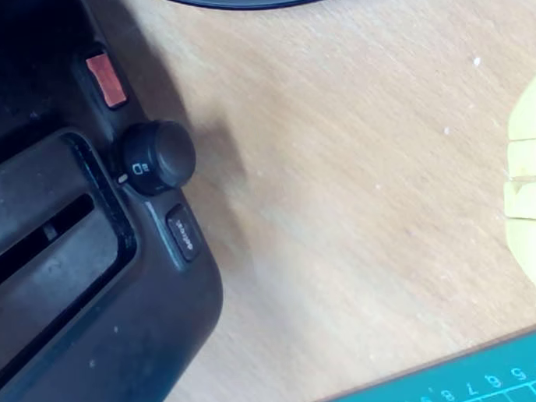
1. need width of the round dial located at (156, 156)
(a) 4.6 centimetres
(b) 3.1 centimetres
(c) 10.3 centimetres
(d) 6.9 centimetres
(a) 4.6 centimetres
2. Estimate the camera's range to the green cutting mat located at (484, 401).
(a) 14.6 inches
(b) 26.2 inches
(a) 14.6 inches
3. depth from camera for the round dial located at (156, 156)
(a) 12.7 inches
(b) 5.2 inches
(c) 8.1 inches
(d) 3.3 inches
(a) 12.7 inches
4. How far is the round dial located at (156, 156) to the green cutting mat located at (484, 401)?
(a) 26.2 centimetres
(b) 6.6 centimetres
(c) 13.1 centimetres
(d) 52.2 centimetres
(a) 26.2 centimetres
